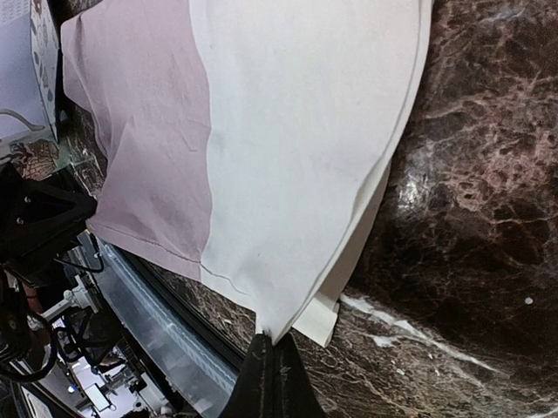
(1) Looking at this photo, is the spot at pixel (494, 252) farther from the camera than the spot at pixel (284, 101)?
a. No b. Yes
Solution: a
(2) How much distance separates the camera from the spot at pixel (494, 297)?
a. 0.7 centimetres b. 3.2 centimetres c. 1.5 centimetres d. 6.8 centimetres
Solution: d
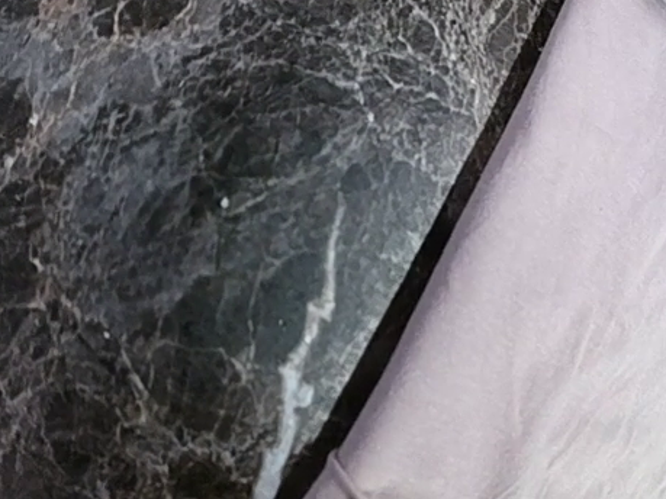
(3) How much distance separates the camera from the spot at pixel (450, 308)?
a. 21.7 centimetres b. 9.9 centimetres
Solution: b
